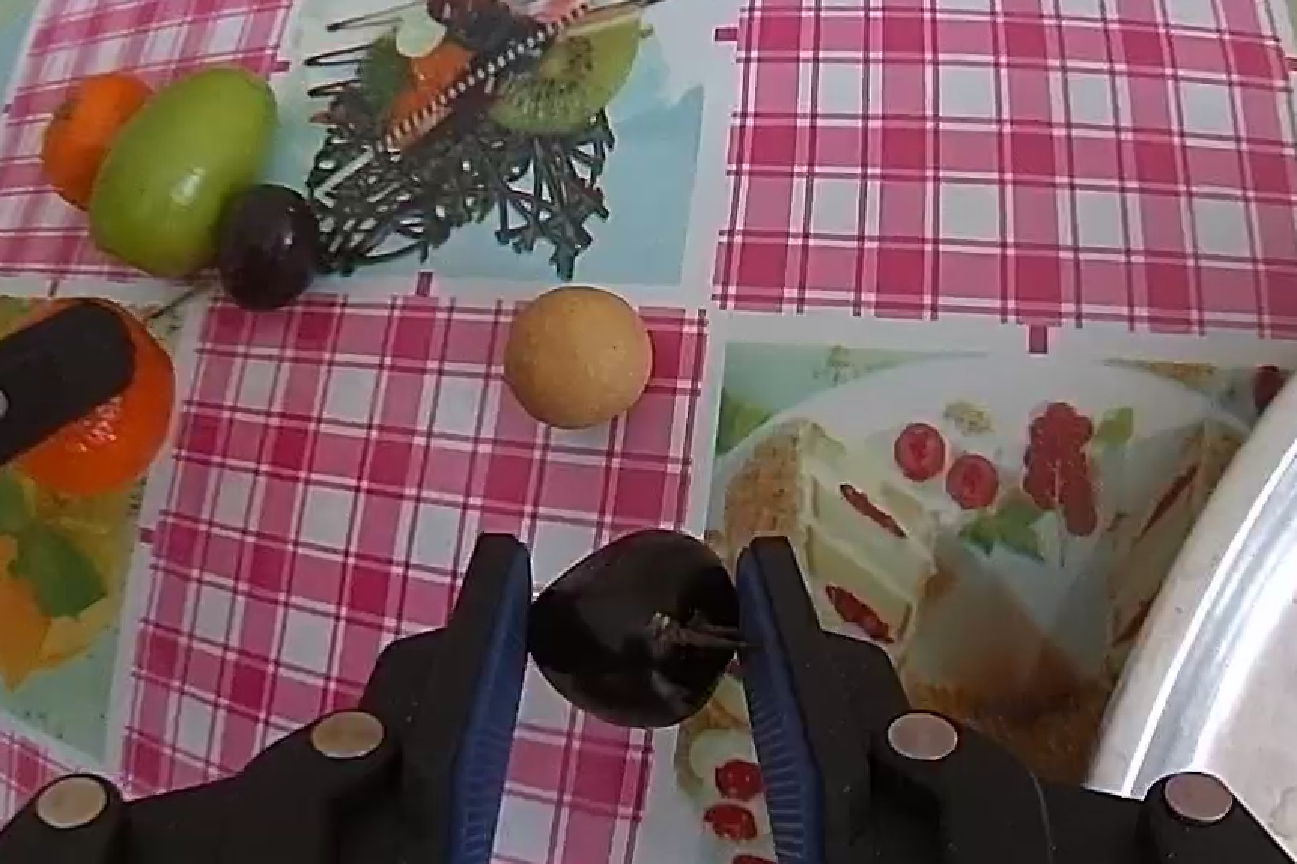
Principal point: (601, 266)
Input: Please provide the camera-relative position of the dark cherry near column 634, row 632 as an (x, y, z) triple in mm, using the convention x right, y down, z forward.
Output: (1, 39, 109)
